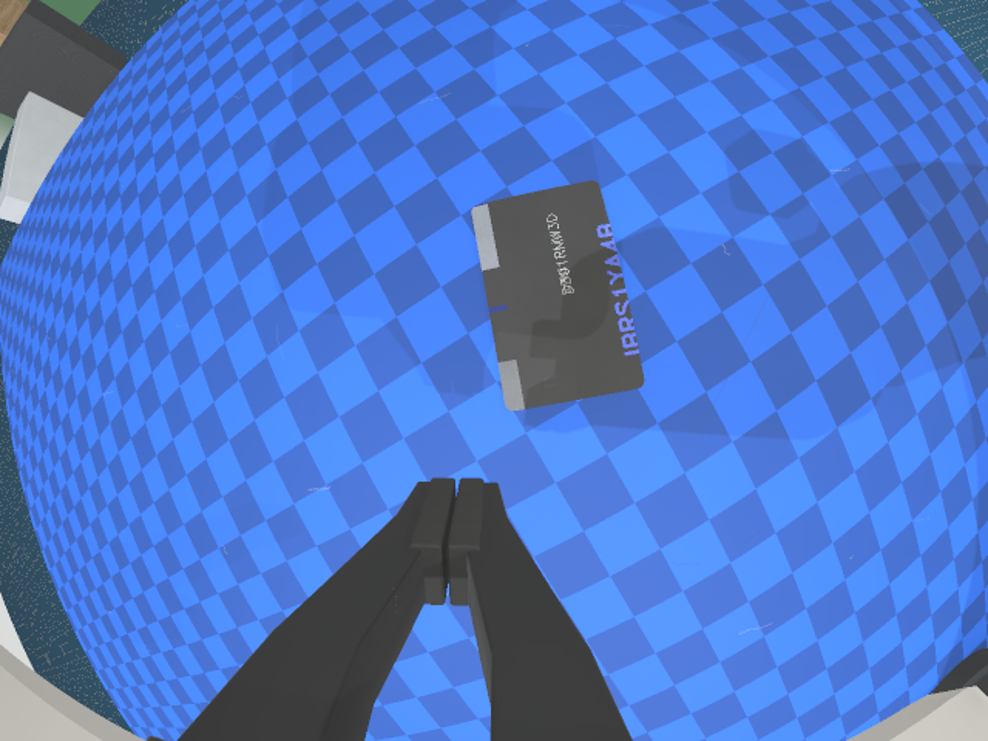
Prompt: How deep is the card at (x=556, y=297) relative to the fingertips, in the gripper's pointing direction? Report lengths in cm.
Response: 6.1 cm.

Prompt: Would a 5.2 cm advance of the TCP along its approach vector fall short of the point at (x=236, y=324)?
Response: Yes.

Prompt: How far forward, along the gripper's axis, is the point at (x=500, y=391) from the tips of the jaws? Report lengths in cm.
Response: 5.9 cm.

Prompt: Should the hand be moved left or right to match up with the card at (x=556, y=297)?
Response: Right.

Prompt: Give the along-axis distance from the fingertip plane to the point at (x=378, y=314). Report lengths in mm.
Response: 75 mm.

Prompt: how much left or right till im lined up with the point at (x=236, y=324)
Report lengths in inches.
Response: 4.8 in to the left.

